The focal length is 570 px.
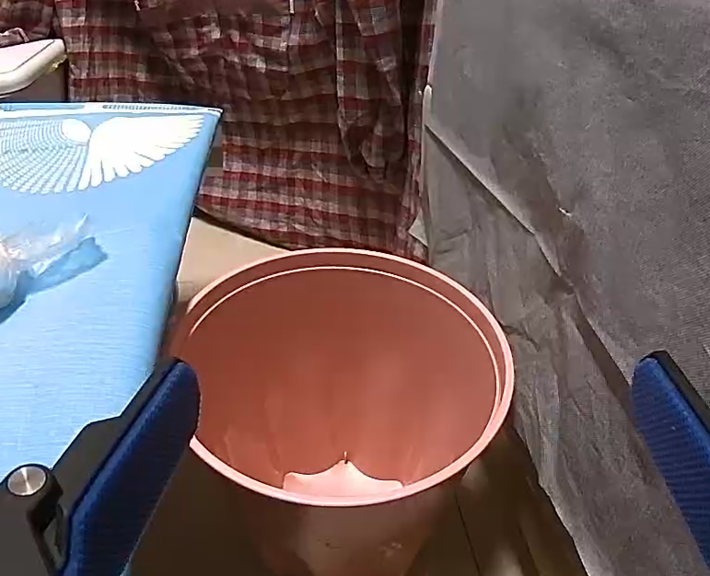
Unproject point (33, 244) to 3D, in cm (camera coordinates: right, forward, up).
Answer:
(-24.8, 38.6, 2.5)

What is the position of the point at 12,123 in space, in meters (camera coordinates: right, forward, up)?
(-0.421, 0.575, 0.181)

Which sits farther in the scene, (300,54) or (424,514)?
(300,54)

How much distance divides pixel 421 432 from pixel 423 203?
0.258m

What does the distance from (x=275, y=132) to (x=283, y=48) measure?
6.46 inches

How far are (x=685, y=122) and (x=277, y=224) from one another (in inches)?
31.81

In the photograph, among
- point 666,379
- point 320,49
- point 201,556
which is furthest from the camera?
point 320,49

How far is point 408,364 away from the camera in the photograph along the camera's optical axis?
529mm

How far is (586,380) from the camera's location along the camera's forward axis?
31.5cm

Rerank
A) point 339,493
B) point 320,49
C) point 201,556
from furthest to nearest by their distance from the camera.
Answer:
point 320,49
point 339,493
point 201,556

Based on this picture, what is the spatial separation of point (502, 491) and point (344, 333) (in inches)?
10.78

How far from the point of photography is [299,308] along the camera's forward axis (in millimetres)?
517

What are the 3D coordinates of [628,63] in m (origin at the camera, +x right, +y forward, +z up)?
(0.134, 0.239, 0.109)

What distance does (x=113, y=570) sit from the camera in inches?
3.02

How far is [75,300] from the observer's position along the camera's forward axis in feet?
1.167

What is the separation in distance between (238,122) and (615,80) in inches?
29.46

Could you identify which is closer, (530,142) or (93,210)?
(530,142)

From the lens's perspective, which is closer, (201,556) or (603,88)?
(603,88)

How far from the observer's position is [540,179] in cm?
35.6

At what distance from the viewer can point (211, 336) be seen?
46.1 centimetres

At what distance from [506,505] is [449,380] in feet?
0.728

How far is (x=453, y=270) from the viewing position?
54.4 centimetres

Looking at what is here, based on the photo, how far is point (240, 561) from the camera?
534 millimetres
